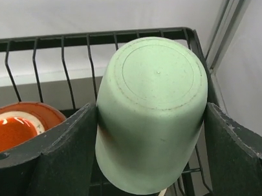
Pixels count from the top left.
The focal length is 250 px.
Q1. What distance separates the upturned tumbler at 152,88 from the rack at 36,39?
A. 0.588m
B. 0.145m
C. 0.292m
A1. B.

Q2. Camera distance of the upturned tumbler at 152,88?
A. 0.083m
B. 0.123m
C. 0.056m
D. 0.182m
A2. B.

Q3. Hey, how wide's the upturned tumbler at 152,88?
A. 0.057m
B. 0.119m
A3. A.

